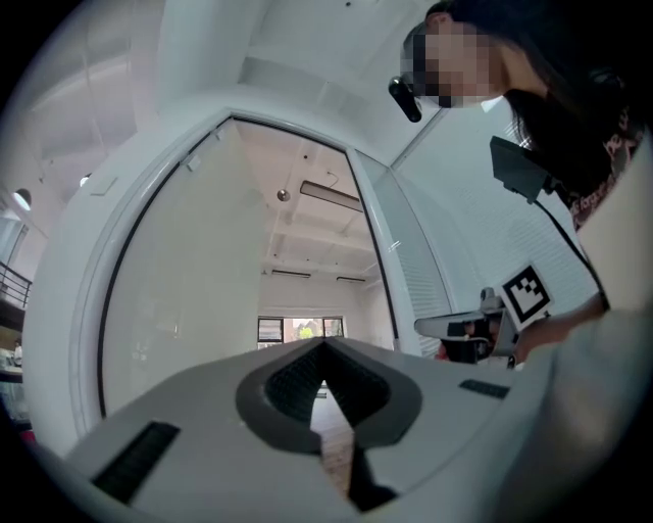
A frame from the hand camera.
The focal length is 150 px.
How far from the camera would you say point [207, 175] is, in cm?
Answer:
58.6 cm.
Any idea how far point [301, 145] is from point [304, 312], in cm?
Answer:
482.4 cm.
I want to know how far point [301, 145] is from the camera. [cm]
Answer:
205.1 cm.
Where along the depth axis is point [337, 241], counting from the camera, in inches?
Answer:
153.7 in.
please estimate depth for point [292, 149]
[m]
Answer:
2.092 m.
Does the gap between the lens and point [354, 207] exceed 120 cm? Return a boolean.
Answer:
True
